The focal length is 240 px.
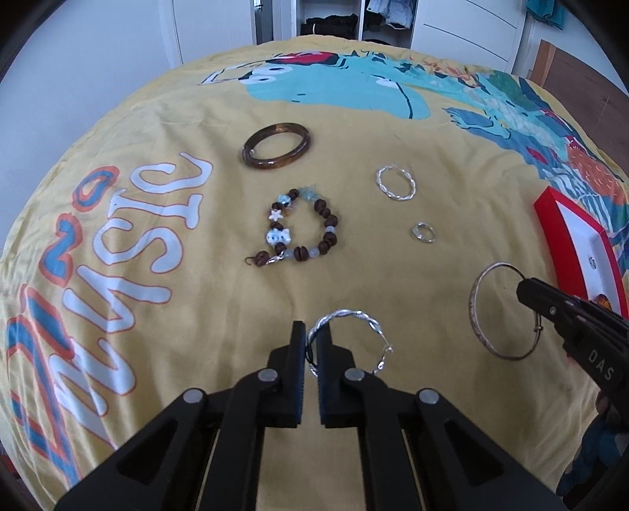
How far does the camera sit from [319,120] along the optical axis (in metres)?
0.258

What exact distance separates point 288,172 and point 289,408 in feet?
0.655

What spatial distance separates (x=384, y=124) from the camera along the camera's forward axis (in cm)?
26.0

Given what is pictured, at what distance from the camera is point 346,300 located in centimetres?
15.2

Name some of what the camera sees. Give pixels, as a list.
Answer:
- twisted hoop earring (346, 338)

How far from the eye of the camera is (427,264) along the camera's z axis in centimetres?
16.6

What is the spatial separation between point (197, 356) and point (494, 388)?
19.8 centimetres

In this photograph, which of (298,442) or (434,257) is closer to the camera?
(298,442)

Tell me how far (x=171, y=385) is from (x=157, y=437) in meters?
0.085

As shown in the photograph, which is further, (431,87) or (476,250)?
(431,87)

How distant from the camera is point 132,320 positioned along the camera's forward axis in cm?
12.9

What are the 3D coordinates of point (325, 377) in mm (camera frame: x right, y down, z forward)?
(5, 38, 76)

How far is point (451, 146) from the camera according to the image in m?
0.249

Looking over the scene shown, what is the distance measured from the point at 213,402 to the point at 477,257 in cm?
20.7

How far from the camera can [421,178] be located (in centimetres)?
21.1

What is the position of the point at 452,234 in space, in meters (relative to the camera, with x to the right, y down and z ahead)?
(0.120, -0.026, 0.180)

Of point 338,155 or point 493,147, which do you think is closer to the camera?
point 338,155

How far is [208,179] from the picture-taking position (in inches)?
8.08
